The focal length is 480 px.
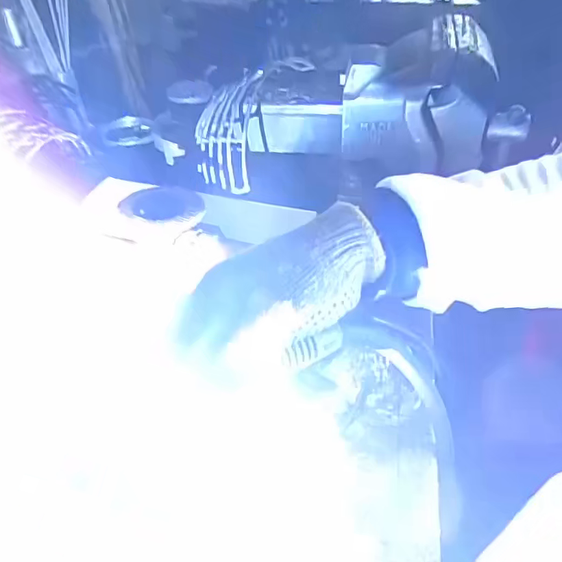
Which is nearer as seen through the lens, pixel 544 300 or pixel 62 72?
pixel 544 300

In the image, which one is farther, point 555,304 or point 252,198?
point 252,198

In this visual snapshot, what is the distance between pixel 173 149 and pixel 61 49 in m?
0.273

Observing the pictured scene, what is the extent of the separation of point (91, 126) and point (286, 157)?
0.391m

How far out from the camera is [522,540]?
1.097ft

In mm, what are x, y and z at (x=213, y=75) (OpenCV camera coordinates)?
(-186, -563, 1330)

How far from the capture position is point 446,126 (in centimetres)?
57.6

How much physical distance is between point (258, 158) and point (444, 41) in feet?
0.882

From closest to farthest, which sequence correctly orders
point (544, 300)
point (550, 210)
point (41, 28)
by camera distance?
1. point (550, 210)
2. point (544, 300)
3. point (41, 28)

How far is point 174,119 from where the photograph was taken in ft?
2.536

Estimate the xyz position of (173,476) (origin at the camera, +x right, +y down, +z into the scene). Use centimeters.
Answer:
(-13.6, 24.9, 61.6)

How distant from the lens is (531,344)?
0.348 meters

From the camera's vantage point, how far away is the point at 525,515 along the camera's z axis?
1.103 feet

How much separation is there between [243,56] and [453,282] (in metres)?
1.125

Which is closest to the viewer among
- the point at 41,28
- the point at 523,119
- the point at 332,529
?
the point at 332,529

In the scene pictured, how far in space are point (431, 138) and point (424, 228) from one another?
0.319 meters

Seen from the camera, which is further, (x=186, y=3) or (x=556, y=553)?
(x=186, y=3)

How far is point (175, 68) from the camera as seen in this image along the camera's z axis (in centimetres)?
134.9

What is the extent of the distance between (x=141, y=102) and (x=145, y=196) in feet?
3.557

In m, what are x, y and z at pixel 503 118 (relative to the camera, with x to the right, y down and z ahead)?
(0.267, -0.195, 0.583)

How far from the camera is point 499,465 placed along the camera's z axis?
1.189ft

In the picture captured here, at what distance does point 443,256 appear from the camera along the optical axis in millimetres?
325

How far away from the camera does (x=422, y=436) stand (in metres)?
0.425
